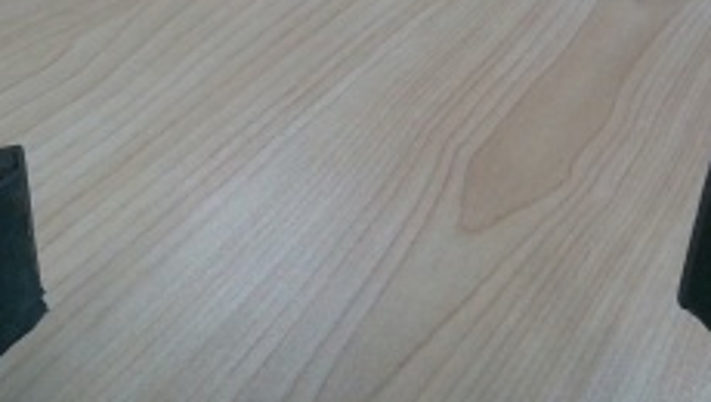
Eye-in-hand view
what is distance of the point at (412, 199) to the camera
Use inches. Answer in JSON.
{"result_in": 6.5}
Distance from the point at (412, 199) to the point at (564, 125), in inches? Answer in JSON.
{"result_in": 2.1}
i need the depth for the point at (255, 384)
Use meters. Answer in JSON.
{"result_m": 0.130}
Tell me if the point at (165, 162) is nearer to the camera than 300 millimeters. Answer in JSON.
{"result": true}
